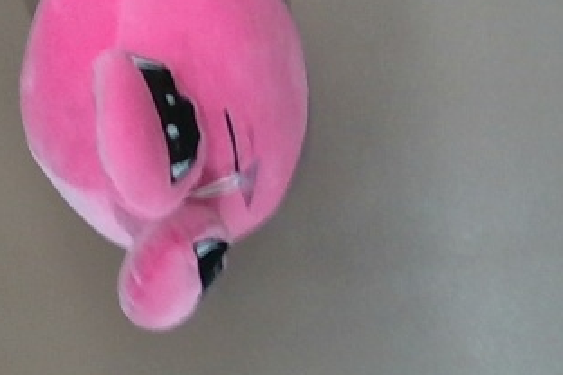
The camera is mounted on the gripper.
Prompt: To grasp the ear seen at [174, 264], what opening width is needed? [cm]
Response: Just about 3.4 centimeters.

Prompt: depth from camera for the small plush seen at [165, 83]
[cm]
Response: I'd say 26.2 centimeters.

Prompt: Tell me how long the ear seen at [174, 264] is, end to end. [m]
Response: My estimate is 0.058 meters.

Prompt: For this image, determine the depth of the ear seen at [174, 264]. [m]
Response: Looks like 0.283 meters.

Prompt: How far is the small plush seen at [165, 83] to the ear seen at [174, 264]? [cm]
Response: Approximately 7.3 centimeters.

